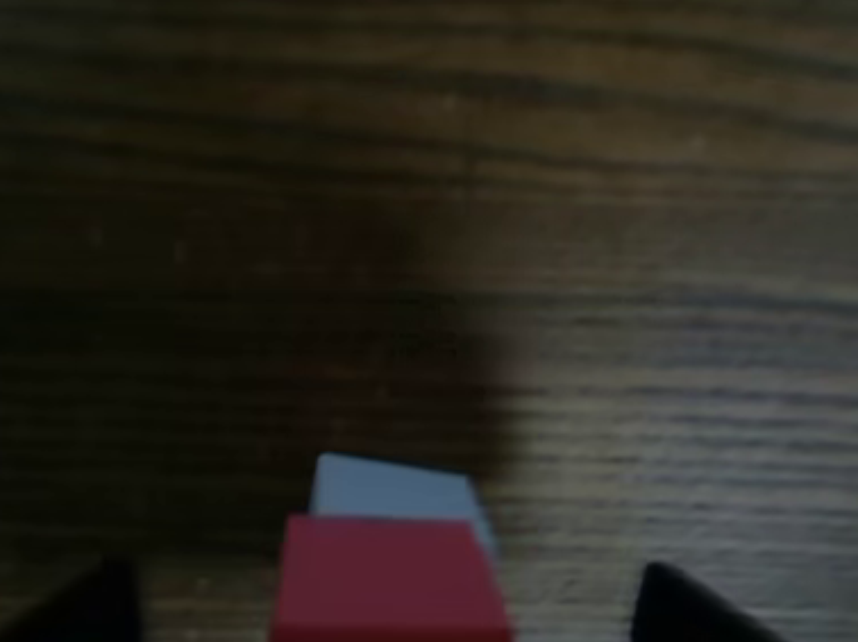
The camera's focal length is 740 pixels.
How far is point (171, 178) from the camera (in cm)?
11.6
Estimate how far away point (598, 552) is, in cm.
13.2
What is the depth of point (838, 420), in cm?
13.1
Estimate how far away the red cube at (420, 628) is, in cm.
7.2
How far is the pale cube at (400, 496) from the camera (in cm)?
12.5
